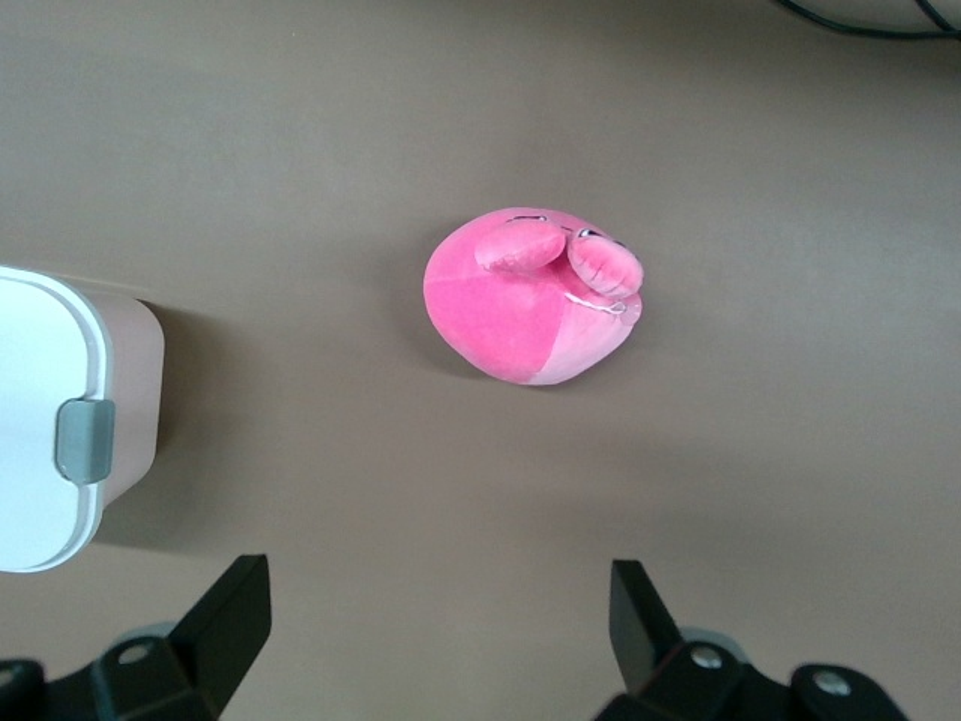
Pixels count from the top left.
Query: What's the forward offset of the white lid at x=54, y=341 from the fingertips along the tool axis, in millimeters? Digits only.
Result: 270
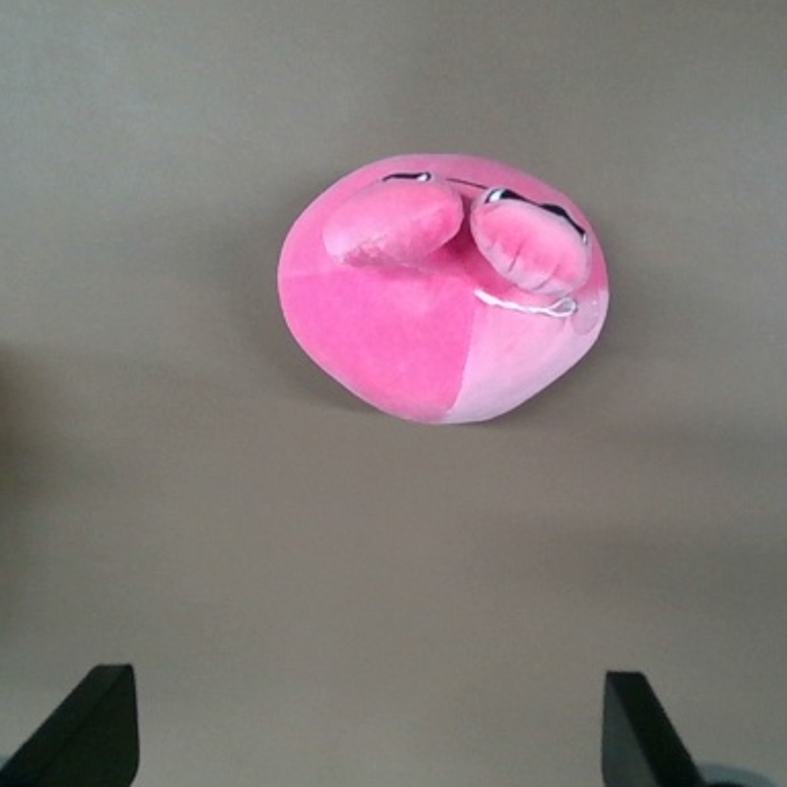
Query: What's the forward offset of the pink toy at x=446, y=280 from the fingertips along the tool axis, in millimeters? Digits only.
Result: 219
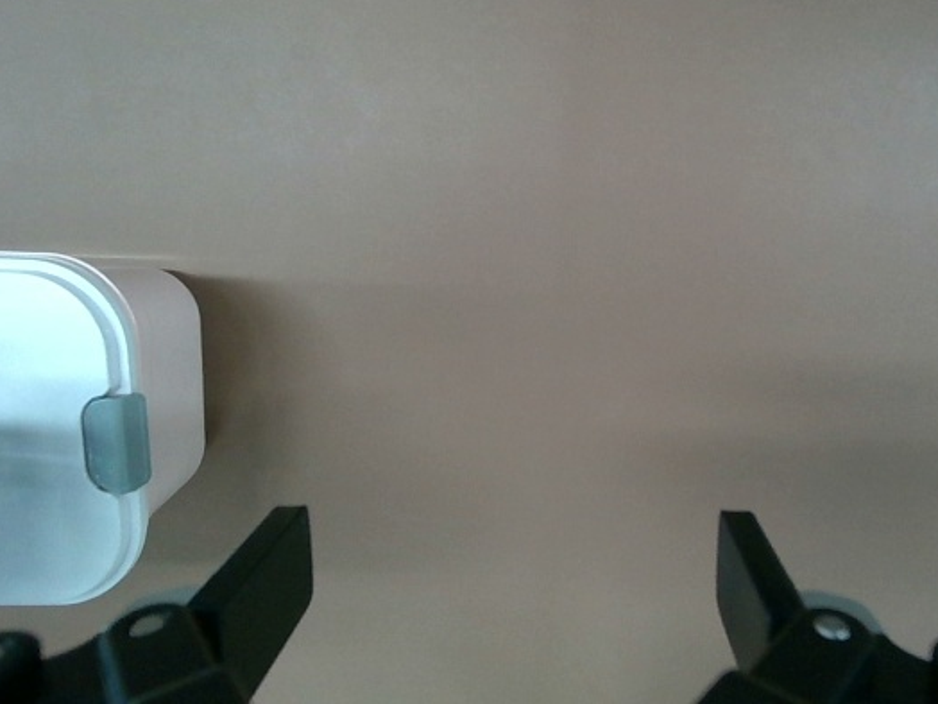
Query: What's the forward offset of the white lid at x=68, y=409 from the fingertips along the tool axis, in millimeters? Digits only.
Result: 281
